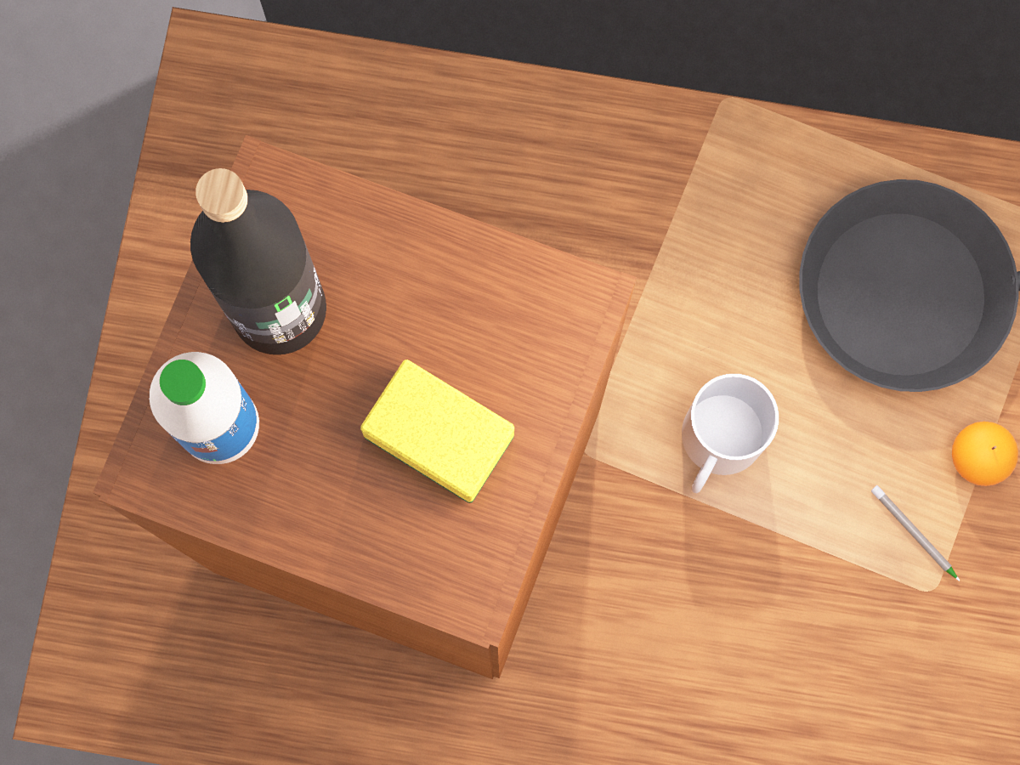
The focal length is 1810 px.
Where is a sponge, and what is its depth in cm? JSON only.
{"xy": [438, 431], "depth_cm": 136.6}
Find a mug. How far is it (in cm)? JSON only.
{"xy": [728, 426], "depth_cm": 198.1}
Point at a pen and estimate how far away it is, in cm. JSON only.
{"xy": [914, 531], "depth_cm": 195.3}
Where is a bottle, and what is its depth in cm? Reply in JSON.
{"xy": [204, 407], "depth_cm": 126.7}
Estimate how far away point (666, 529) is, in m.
1.963
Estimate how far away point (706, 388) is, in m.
1.903
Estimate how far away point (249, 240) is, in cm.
119.2
